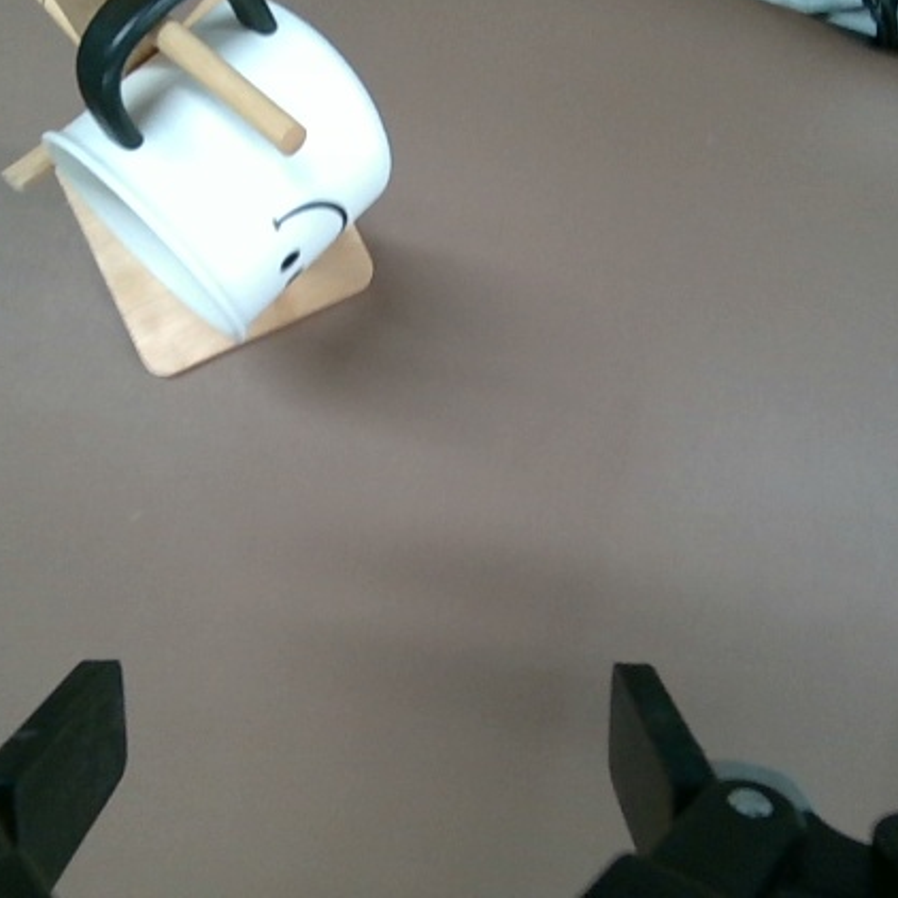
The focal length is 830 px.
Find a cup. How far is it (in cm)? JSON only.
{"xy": [226, 218], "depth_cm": 26.2}
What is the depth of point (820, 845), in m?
0.102
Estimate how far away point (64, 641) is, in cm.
52.3
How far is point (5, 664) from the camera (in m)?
0.518
